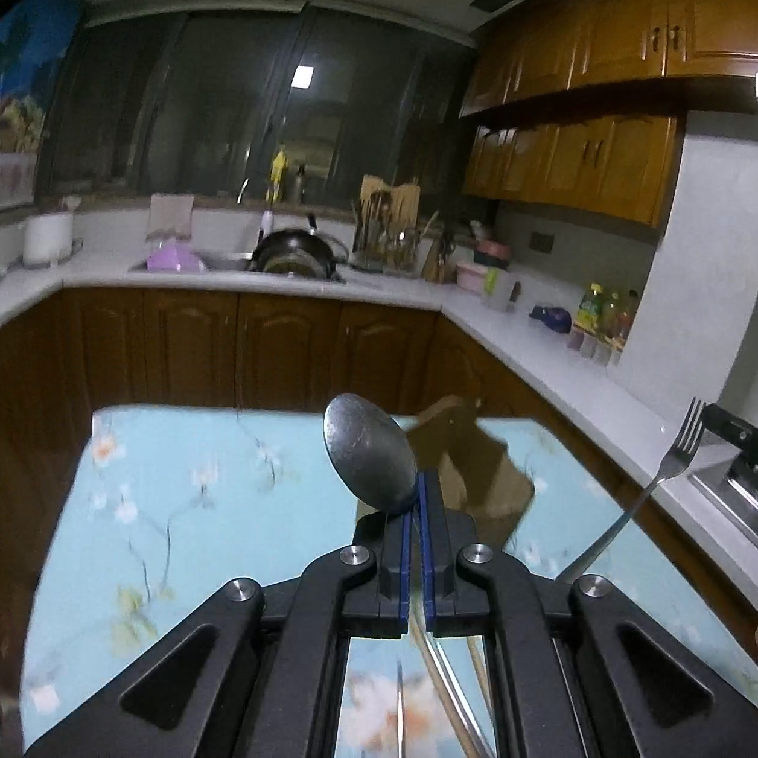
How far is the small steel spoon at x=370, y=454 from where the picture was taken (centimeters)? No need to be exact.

10 centimeters

